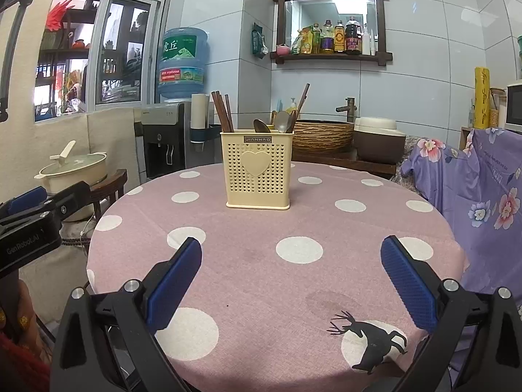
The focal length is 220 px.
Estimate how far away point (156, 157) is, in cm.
106.8
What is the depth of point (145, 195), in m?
0.485
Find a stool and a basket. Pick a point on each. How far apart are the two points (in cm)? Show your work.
Stool: pixel (106, 189), depth ≈ 48.6 cm
Basket: pixel (255, 159), depth ≈ 42.4 cm
Offset across the image ≈ 47.4 cm
Depth offset = 48.6 - 42.4 = 6.2 cm
Total distance = √(offset across the image² + depth offset²) = √(47.4² + 6.2²) = 47.8 cm
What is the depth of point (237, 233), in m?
0.359
